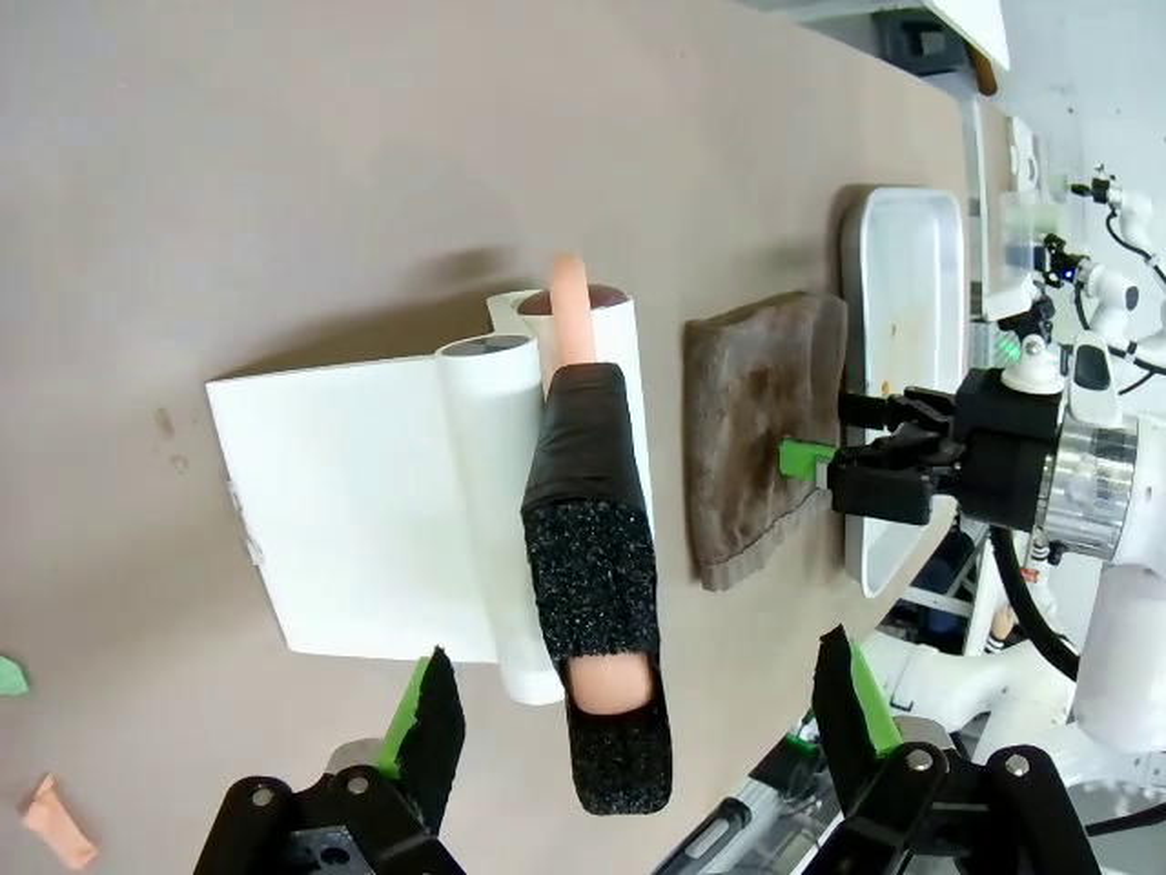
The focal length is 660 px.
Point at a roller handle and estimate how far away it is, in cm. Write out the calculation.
Position in the image: (594, 547)
Edges: (525, 547), (649, 528)
Span in pixels = sqrt((649 - 525)^2 + (547 - 528)^2) = 125 px
Real span: about 2.1 cm
Depth = focal length * real span / span in pixels = 660 * 2.1 / 125 = 11.1 cm
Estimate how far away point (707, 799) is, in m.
0.481
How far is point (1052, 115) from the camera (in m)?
2.351
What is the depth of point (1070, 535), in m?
0.276
